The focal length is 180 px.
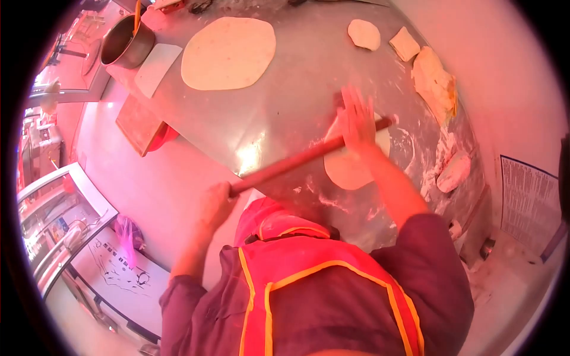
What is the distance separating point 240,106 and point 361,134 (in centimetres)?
28.5

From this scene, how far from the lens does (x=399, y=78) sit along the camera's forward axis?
420 millimetres

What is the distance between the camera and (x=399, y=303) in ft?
0.491

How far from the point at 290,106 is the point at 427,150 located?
0.491 meters

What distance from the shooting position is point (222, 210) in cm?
36.2

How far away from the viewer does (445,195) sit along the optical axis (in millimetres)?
594

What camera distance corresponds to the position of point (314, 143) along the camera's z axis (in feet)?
1.445

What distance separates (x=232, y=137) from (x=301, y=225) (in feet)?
0.891

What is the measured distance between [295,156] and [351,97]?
201mm

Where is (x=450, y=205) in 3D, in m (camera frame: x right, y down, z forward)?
(0.715, 0.115, 0.617)

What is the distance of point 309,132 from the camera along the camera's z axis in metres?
0.436

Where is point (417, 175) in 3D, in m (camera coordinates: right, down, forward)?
(0.421, -0.018, 0.532)

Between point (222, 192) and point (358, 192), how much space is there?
365mm

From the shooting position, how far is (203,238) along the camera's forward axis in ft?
1.043

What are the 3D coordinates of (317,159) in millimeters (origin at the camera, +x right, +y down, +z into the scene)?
(51, -53, 455)

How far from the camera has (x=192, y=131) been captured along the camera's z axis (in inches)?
14.91

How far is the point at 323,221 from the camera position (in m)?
0.518
